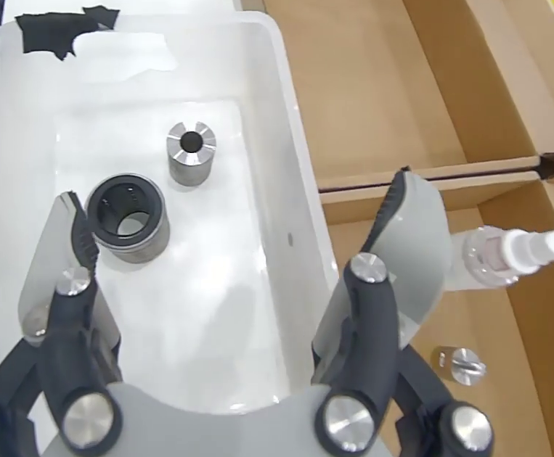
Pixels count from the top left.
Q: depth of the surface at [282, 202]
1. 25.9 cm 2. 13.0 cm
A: 1. 25.9 cm
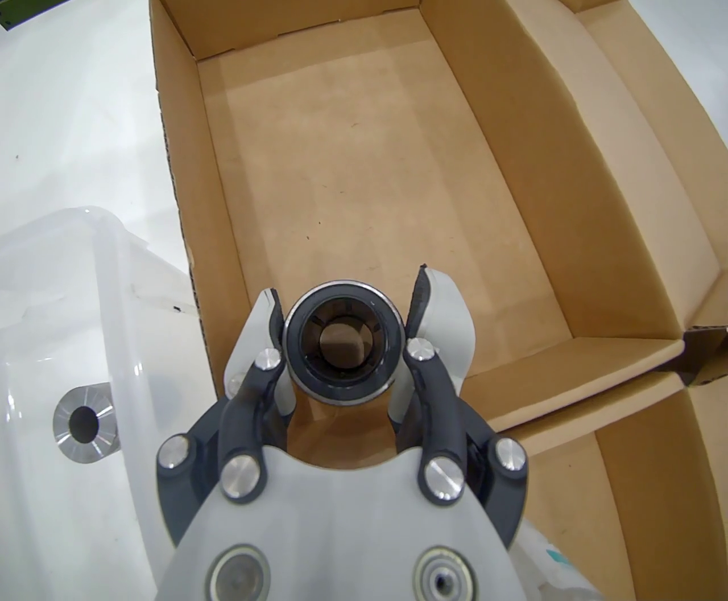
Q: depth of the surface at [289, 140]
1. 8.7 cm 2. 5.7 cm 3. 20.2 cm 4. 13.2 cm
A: 3. 20.2 cm
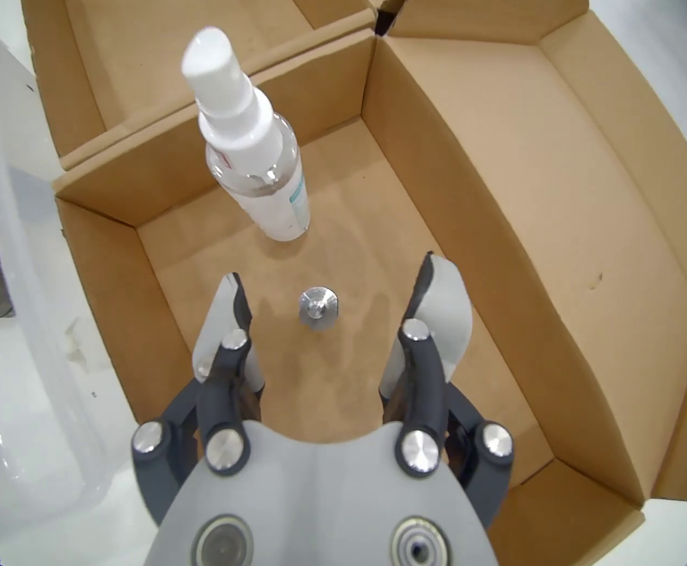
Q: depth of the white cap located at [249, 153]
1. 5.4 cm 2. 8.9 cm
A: 2. 8.9 cm
